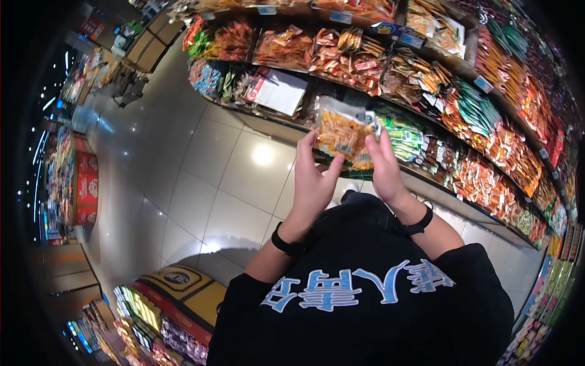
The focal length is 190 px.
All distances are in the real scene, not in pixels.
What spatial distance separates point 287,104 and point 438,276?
0.926 metres

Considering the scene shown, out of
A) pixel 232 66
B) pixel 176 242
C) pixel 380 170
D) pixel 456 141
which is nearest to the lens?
pixel 380 170

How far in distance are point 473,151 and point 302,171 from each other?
3.293 ft

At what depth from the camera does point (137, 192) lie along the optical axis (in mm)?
1573

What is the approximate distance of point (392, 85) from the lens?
629mm

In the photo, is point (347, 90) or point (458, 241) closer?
point (458, 241)

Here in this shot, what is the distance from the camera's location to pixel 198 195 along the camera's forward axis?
63.43 inches

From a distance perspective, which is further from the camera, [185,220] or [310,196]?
[185,220]

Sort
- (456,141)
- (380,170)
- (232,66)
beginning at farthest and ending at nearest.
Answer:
1. (232,66)
2. (456,141)
3. (380,170)

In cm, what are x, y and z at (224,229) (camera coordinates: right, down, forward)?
(-75.6, 44.8, 160.7)

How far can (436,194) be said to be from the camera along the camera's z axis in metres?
1.393

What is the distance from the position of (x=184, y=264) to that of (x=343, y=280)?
200.5 cm

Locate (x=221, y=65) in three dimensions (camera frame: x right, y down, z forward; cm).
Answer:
(-52.3, -72.9, 92.5)

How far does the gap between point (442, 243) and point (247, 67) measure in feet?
3.735

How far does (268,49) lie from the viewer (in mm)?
678

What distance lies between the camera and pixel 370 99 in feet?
2.726

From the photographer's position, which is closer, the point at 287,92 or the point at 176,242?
the point at 287,92

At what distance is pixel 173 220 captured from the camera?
162.0 cm

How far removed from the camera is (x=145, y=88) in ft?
5.652

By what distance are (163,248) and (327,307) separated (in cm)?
222.0

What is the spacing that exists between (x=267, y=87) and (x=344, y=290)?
948 mm

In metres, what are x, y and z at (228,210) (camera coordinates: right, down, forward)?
(-0.699, 0.262, 1.623)

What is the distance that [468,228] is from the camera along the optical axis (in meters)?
1.305
